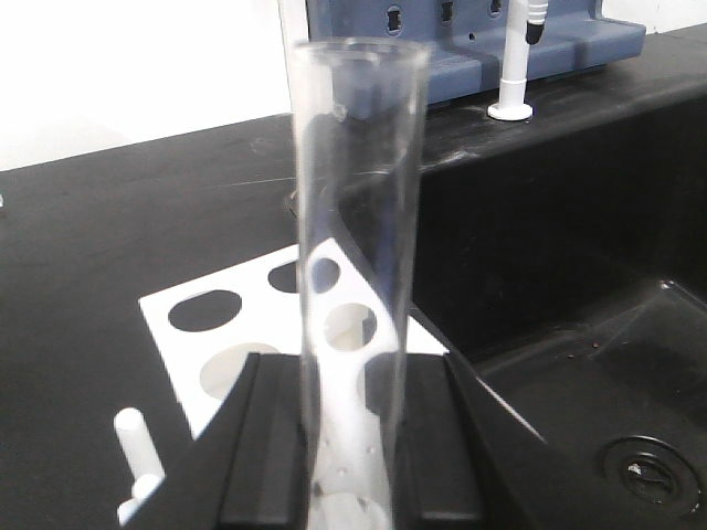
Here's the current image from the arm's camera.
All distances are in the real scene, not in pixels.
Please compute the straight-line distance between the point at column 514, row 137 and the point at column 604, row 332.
around 29.5cm
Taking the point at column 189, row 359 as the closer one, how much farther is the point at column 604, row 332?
around 51.2cm
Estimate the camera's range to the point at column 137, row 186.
around 48.3cm
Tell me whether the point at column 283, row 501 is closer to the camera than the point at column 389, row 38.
yes
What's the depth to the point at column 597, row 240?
around 62.8cm
